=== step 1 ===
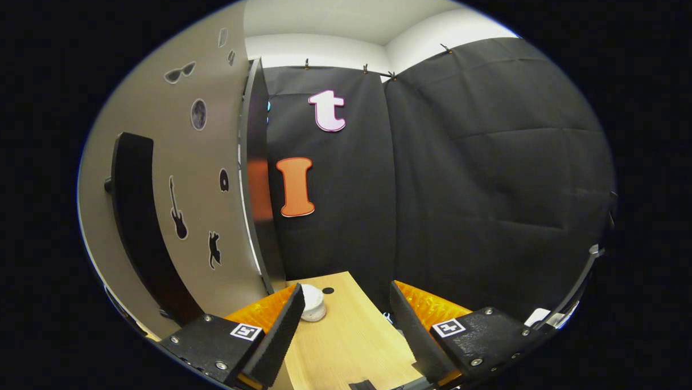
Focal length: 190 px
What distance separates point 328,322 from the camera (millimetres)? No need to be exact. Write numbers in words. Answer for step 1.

Two hundred forty millimetres.

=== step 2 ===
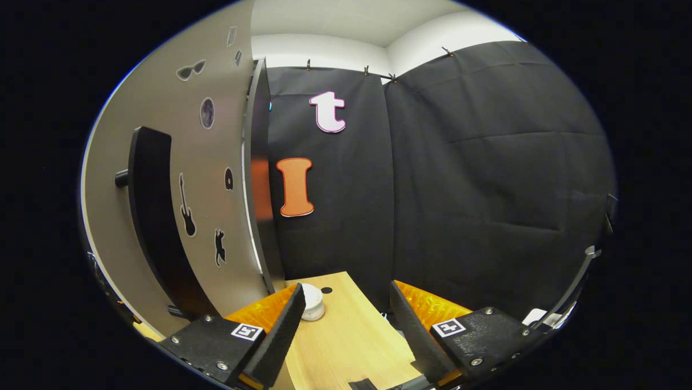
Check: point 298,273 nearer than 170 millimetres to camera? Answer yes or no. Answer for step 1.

No.

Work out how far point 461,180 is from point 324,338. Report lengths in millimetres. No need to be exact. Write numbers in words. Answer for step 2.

Four hundred eleven millimetres.

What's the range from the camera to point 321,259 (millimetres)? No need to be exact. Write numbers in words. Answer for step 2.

Four hundred twenty-seven millimetres.

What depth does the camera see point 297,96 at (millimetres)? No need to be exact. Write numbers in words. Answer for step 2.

Three hundred seventy-five millimetres.

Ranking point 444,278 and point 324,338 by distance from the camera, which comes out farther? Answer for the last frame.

Point 444,278.

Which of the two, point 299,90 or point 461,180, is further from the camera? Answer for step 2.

Point 299,90.

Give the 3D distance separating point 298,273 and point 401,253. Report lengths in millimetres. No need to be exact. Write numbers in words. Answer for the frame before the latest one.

Two hundred eighty-seven millimetres.

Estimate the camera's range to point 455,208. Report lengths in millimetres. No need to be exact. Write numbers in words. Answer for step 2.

Three hundred thirty-three millimetres.

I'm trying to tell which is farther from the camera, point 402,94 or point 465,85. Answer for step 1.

Point 402,94.

